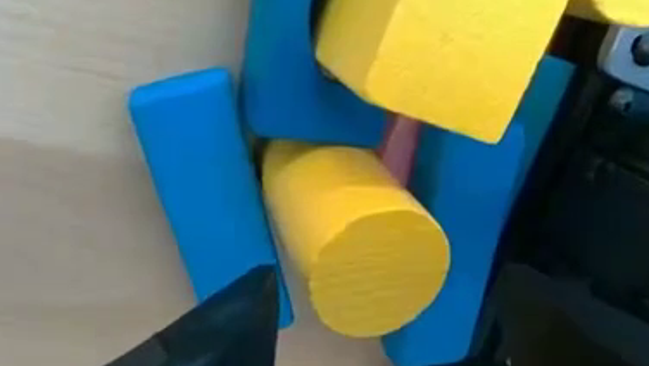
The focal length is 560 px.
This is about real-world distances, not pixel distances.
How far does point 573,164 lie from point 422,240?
0.063 meters

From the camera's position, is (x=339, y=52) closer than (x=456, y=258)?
Yes

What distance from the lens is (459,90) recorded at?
103 millimetres

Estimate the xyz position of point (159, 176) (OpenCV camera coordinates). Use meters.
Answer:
(-0.042, -0.001, 0.144)

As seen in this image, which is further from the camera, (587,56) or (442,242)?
(587,56)

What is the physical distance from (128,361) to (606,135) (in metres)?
0.131

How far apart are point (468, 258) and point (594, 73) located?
2.49 inches

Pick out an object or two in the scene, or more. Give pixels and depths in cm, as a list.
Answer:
- smooth yellow cylinder (354, 239): 11.3 cm
- flat blue block (199, 180): 14.7 cm

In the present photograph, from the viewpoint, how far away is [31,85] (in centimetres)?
13.8

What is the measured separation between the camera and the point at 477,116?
106mm

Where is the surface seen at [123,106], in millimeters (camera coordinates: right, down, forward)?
(-52, -20, 146)

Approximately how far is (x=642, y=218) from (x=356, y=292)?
0.072m

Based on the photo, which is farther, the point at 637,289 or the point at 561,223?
the point at 561,223

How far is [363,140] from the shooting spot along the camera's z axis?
0.447ft

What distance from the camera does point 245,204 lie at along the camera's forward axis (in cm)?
15.3

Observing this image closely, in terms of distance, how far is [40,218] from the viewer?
0.499 feet

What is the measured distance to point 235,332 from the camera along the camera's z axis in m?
0.074

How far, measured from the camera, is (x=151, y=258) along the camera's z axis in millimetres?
166
